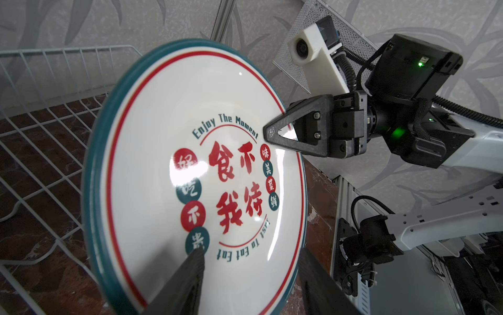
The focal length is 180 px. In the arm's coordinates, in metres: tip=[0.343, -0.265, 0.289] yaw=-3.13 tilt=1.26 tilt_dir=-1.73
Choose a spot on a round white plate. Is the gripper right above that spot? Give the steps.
Round white plate: at (187, 183)
Where the gripper would land: (223, 275)
Error right in the image ≈ -0.040 m
Error up in the image ≈ 0.039 m
Image right, in the arm's axes = (cos(yaw), sin(yaw)) = (cos(-3.13), sin(-3.13)) = (-1.000, -0.012)
Image up, in the arm's axes = (-sin(yaw), cos(yaw)) = (0.012, -1.000)
Move = error right · image right + error up · image up = -0.040 · (-1.000, -0.012) + 0.039 · (0.012, -1.000) = (0.040, -0.039) m
New position = tip + move = (0.343, -0.265) + (0.040, -0.039) = (0.383, -0.304) m
Length of the move = √(0.040² + (-0.039)²) = 0.056 m
Lined up (within 0.02 m)? 0.056 ≥ 0.02, so no
